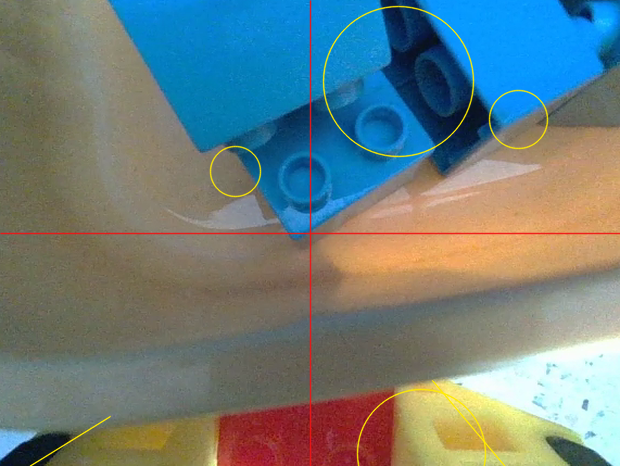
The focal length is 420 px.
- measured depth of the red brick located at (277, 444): 7.1 cm
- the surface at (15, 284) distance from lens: 6.2 cm
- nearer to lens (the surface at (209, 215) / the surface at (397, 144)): the surface at (397, 144)
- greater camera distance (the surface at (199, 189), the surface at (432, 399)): the surface at (199, 189)
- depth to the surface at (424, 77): 8.3 cm
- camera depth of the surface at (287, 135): 7.7 cm
